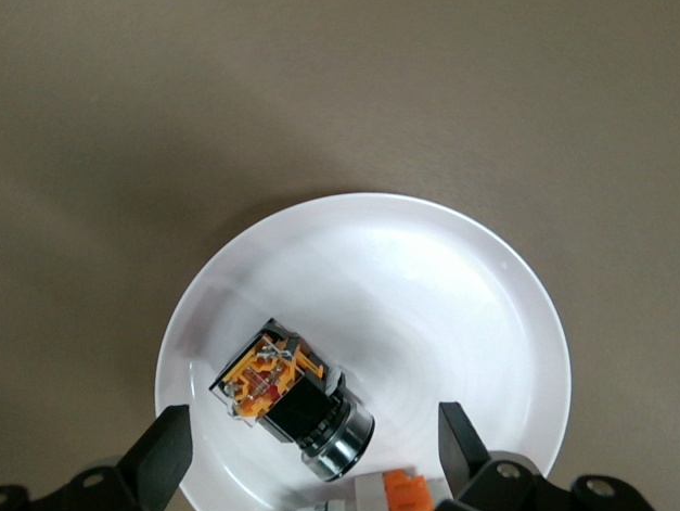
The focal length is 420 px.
Say the depth of the spot at pixel (628, 299). -> 20.3 centimetres.
Work out how far the orange switch located at (294, 396) is from the camera's viewpoint. -> 17.1 centimetres.
The orange switch located at (294, 396) is how far from the spot at pixel (387, 250)? -> 7.5 centimetres.
Give me the range from the camera to the spot at pixel (156, 184). -> 18.7 centimetres.
Say how far the spot at pixel (77, 112) is from the spot at pixel (17, 314). -> 9.6 centimetres.
How far from the camera would you say the spot at pixel (351, 128) is? -> 18.7 centimetres.
